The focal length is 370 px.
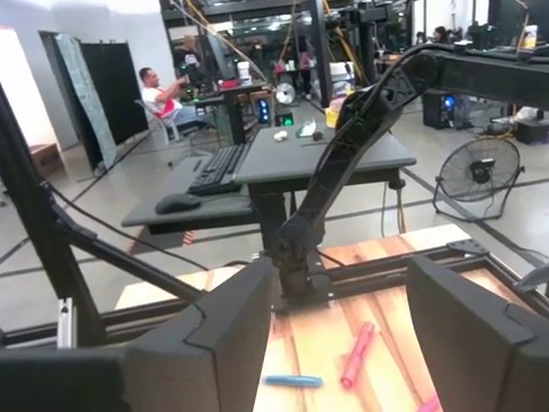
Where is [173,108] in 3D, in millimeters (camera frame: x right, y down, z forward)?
(-1212, -1183, 4612)

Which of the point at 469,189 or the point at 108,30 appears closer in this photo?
the point at 469,189

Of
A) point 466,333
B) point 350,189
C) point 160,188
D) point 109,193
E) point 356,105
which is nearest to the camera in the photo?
point 466,333

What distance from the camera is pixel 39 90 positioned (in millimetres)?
5128

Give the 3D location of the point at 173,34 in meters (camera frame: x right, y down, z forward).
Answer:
(-1.401, -2.390, 5.318)

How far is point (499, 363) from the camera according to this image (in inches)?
2.44

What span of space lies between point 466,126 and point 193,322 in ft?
17.33

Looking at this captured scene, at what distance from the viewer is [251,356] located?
0.263ft

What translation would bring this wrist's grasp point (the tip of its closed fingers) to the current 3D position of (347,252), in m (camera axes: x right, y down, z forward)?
(0.141, 0.083, 0.700)

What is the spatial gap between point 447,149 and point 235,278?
14.553 feet

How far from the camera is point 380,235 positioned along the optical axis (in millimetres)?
2549

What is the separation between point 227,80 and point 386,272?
3.30 metres

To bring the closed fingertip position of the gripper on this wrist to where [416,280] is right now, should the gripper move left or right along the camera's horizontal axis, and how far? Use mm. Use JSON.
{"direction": "right", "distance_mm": 18}

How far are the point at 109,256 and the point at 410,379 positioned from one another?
1.576ft

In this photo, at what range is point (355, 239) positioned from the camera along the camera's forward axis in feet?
8.34

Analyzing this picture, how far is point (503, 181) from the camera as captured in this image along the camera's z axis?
8.104 feet

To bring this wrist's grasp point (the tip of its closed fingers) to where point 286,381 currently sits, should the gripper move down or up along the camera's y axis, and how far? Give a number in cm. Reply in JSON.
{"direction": "down", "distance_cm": 22.7}

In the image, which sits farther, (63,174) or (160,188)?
(63,174)

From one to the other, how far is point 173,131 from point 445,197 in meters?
3.44

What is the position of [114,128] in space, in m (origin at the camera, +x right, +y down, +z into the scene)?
(-2.257, -1.100, 5.492)

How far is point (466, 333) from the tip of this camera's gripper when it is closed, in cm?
4.1

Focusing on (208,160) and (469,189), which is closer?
(208,160)

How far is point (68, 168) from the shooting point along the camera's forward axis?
5.22 m

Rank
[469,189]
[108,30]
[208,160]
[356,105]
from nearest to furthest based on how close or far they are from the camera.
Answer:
[356,105], [208,160], [469,189], [108,30]

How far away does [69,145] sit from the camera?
17.930ft

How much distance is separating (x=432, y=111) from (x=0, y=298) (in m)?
5.01

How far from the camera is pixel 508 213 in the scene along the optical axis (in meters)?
2.54
